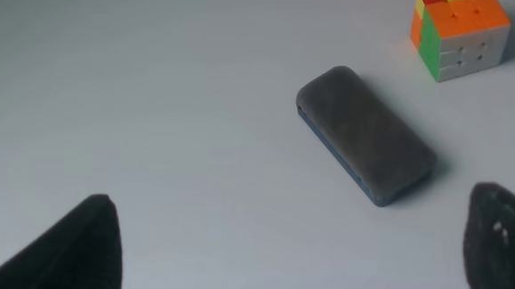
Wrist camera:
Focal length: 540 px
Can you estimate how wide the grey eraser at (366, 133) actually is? ~5.6cm
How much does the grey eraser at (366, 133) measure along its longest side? ~11.3cm
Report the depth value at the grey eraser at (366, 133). ~40.5cm
